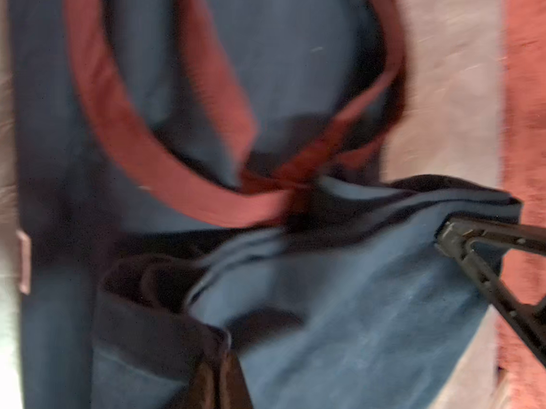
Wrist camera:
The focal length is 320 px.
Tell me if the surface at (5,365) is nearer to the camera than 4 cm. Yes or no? No.
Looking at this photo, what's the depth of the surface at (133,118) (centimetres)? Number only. 12.1
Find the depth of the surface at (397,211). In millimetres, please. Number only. 184
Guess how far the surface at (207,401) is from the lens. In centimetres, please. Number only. 7.5
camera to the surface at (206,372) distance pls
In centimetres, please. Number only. 8.3
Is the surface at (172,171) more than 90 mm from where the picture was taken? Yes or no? Yes.
